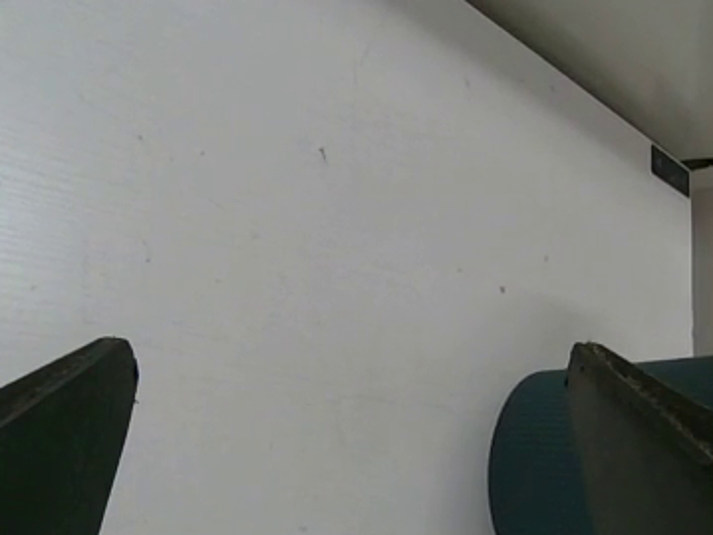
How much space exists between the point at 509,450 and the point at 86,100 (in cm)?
37.4

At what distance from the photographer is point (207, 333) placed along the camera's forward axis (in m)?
0.409

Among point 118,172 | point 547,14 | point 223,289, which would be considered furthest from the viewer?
point 547,14

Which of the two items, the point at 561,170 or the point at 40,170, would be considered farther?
the point at 561,170

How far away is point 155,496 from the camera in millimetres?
378

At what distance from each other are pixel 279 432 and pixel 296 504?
43 mm

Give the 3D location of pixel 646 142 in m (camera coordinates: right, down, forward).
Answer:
(0.313, -0.135, 0.833)

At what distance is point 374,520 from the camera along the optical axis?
485 millimetres

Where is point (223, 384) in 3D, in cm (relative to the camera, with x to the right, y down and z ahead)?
(-7.0, 6.2, 41.2)

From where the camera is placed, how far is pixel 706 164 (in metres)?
0.911

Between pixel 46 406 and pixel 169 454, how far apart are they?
284mm

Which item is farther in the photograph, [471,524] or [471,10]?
[471,10]

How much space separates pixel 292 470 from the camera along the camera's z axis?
44.1 cm

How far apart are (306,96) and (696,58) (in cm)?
40.7

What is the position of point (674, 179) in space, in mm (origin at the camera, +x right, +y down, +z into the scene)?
(364, -100, 882)

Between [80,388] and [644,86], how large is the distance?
0.729 meters

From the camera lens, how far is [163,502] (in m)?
0.382

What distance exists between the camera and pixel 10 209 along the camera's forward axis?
1.118ft

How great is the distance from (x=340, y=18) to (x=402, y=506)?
1.037 ft

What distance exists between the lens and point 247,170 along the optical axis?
17.22 inches

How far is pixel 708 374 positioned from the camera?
1.621 feet

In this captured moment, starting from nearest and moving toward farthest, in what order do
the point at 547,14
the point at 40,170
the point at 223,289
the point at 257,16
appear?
1. the point at 40,170
2. the point at 223,289
3. the point at 257,16
4. the point at 547,14

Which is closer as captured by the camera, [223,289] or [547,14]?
[223,289]
